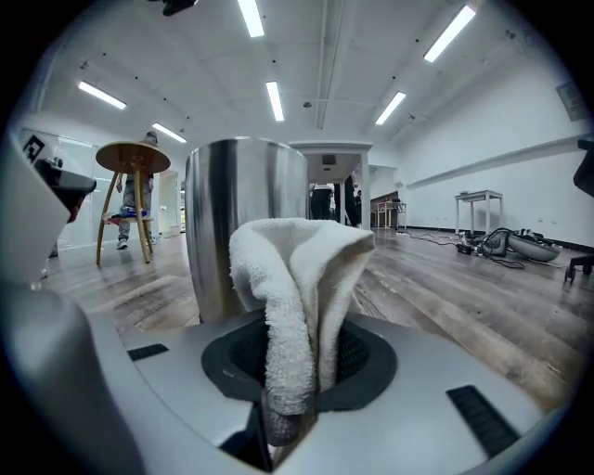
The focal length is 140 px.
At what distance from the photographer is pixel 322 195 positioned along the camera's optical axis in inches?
93.18

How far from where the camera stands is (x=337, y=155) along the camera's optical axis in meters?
0.926

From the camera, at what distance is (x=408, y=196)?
3931 millimetres

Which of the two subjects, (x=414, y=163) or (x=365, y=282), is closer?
(x=365, y=282)

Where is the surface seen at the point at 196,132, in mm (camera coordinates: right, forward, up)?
(-3628, 3539, 3774)

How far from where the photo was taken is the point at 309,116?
136.14 inches

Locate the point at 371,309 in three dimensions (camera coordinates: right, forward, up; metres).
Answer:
(0.159, 0.269, -0.154)

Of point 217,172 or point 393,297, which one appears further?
point 393,297

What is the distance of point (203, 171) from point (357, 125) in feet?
17.889

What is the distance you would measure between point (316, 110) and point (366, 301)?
4.645 meters

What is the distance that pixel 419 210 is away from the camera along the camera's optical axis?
3516mm

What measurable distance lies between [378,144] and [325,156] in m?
4.632

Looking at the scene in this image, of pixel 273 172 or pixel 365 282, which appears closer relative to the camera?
pixel 273 172

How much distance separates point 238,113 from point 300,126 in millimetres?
2001

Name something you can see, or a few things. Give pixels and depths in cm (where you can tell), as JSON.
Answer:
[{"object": "cloth", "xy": [298, 278]}, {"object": "bin wall", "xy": [228, 214], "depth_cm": 15.7}]

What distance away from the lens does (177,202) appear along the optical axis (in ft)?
13.745

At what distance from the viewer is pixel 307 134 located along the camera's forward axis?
3.989 metres

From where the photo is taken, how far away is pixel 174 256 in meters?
0.791
